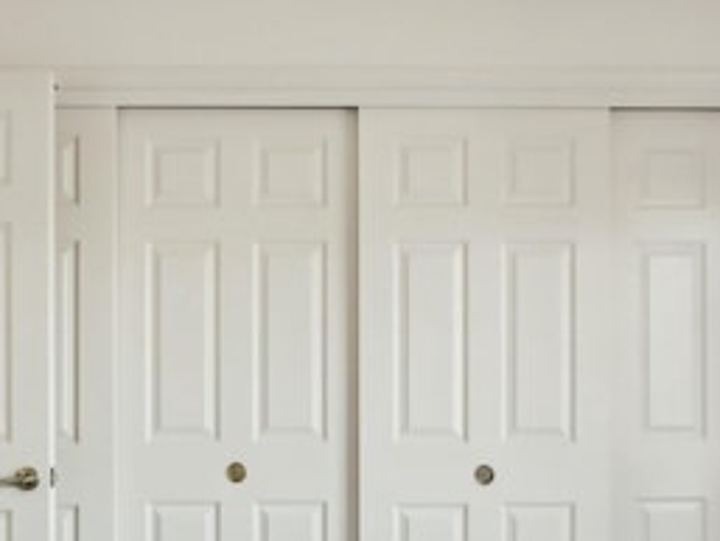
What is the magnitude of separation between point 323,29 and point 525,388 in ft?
4.06

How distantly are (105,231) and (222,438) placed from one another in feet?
2.36

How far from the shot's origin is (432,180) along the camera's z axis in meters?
2.68

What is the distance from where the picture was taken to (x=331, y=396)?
2.66 metres

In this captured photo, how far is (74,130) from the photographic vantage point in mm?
2667

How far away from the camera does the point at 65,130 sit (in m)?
2.67

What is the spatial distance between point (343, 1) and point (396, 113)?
1.20 ft

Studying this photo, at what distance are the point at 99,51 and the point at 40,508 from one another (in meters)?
1.34

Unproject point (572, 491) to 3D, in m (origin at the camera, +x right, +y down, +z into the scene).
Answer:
(0.65, 0.68, 2.60)

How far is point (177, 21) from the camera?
2.68m

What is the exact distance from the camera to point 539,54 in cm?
269

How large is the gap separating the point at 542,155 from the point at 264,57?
2.90 ft

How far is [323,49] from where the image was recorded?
268 cm

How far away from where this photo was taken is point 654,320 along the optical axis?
2.71 metres

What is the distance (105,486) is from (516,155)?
160 centimetres

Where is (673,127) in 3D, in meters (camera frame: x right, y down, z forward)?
(0.98, -0.44, 2.77)

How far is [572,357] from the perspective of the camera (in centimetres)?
264

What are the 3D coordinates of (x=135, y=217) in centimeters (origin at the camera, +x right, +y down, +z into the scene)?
(-68, -15, 268)
